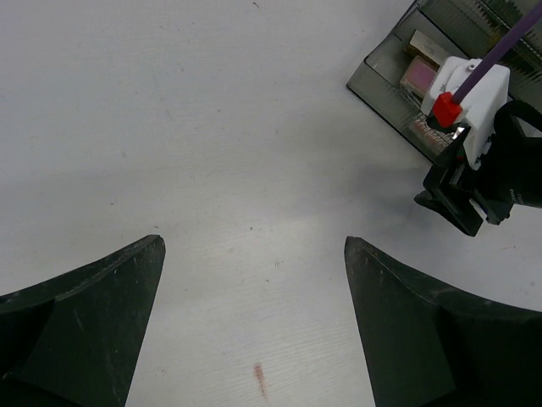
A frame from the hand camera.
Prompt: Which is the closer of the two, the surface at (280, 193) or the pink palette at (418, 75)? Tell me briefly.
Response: The surface at (280, 193) is nearer the lens.

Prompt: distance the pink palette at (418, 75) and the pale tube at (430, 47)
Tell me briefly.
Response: Just about 4.1 centimeters.

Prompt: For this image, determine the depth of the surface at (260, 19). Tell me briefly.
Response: About 42.0 centimeters.

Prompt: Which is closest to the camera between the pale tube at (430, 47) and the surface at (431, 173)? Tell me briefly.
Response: The surface at (431, 173) is nearer.

